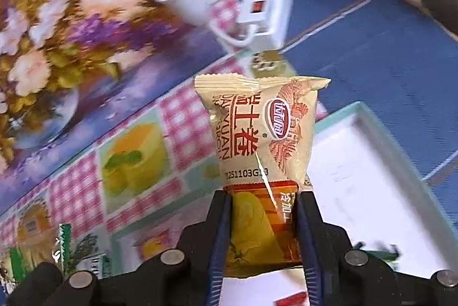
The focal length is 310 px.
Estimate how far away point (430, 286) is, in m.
0.063
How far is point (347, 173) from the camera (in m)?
0.264
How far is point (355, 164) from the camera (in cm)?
26.5
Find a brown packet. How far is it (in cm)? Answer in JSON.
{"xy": [261, 121], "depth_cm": 12.0}
